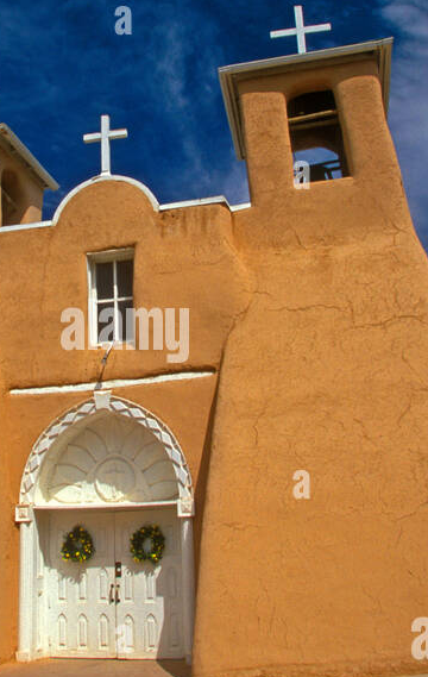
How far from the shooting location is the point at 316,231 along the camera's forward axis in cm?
1111

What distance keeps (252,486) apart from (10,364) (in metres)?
4.29

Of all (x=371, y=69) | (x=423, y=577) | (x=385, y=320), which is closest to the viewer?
(x=423, y=577)

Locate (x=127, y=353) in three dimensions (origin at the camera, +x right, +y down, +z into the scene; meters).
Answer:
(-1.26, 0.23, 10.83)

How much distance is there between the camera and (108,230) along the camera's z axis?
11454 millimetres

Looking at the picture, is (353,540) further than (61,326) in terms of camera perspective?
No

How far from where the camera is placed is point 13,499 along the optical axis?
34.9 ft

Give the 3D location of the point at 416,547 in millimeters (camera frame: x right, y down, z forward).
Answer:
(2151, 2264, 8376)

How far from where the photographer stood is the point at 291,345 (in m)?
9.92

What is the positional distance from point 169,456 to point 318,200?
13.8 feet

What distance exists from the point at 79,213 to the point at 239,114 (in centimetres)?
317

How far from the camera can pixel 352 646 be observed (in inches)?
318

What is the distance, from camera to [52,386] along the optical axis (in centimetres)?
1093

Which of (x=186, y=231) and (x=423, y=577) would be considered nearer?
(x=423, y=577)

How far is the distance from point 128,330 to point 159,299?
778 millimetres

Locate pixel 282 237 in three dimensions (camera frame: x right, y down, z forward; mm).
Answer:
(933, -1427, 11188)

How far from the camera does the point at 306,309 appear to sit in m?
10.2

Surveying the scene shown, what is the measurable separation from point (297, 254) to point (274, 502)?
3.78 metres

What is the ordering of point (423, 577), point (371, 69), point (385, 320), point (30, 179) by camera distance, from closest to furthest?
1. point (423, 577)
2. point (385, 320)
3. point (371, 69)
4. point (30, 179)

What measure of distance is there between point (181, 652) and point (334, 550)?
3199mm

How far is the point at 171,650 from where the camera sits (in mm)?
10280

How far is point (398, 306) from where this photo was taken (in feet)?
32.7
